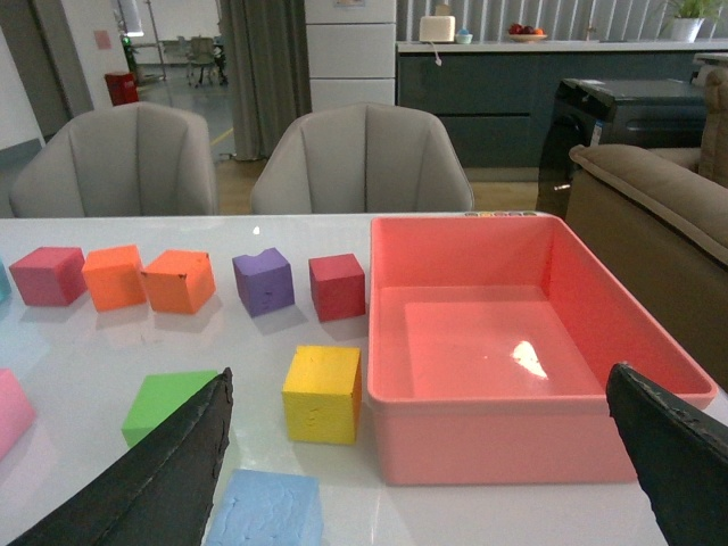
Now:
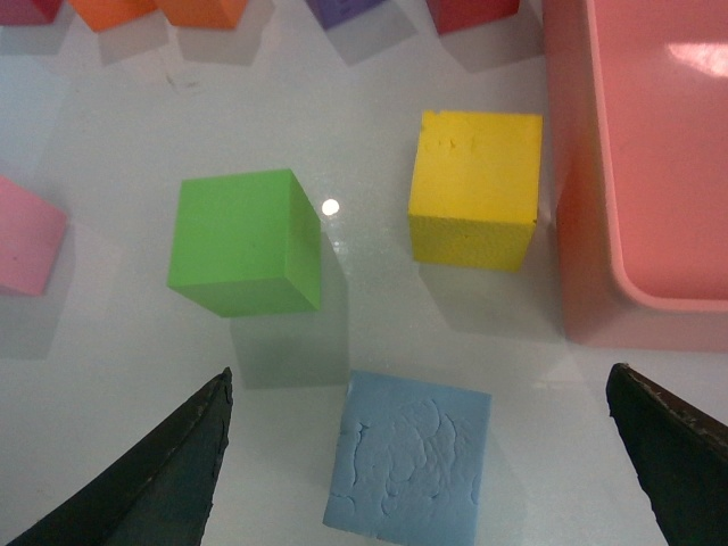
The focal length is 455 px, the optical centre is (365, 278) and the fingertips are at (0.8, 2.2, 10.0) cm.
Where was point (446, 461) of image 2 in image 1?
[285, 515]
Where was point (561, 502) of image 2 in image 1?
out of view
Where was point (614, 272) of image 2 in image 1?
[368, 388]
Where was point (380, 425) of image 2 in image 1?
[246, 499]
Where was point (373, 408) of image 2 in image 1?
[243, 489]
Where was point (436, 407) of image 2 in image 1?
[283, 486]
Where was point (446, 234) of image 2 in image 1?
[305, 409]
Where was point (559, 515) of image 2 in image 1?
out of view
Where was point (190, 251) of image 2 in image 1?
[142, 410]
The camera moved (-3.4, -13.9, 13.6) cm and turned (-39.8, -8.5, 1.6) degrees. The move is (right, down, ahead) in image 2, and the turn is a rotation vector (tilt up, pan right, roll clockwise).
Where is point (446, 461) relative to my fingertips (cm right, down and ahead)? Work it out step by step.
Match in image 1: (285, 515)
Lens distortion: small
Corrected for the turn = (285, 515) rotated by (39.8, 8.5, -1.6) degrees = (362, 179)
Shift in y = 179 − 461 = -282 px
Pixels from centre = 179 − 278 = -99 px
Depth = (focal length × move down − pixels from centre × move ahead) ÷ shift = (455 × (-13.9) − (-99) × 13.6) ÷ (-282) = (-6324.5 − (-1346.4)) ÷ (-282) = -4978.1 ÷ (-282) = 17.7 cm
Right of the camera = (x − centre x) × depth ÷ focal length = (446 − 365) × 17.7 ÷ 455 = 3.2 cm
Down from the camera = (y − centre y) × depth ÷ focal length = (461 − 278) × 17.7 ÷ 455 = 7.1 cm
Offset = (right, down, depth) − fingertips = (3.2, 7.1, 17.7) − (0.8, 2.2, 10.0) = (2.4, 4.9, 7.7) cm
Would closing now pinch that exact spot? no
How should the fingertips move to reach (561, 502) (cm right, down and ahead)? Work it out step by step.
Match in image 1: out of view, so can't triangulate
Estimated depth ≈ 22.3 cm
Right of the camera ≈ 9.7 cm
Down from the camera ≈ 11.1 cm
Offset = (right, down, depth) − fingertips = (9.7, 11.1, 22.3) − (0.8, 2.2, 10.0) = (8.9, 8.9, 12.3) cm
Would closing now pinch that exact spot? no
